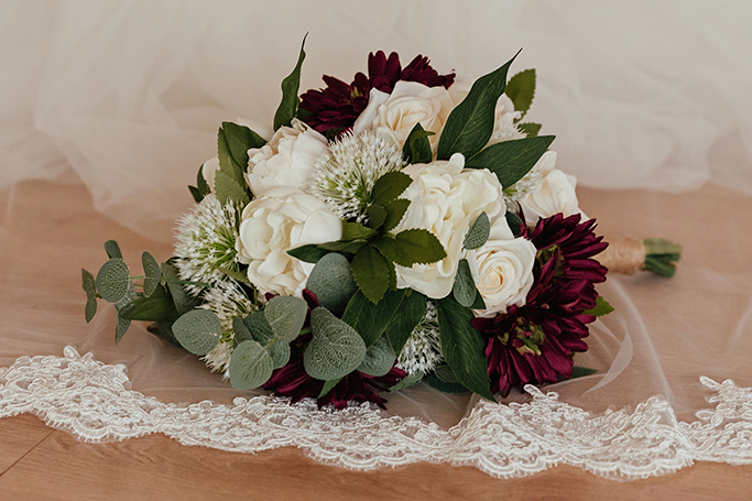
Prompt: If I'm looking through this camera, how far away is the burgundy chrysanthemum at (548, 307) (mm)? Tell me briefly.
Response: About 994 millimeters.

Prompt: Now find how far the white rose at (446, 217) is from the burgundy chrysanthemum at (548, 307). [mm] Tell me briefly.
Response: About 92 millimeters apart.

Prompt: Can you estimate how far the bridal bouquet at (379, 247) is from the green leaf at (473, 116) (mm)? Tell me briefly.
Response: About 106 millimeters.

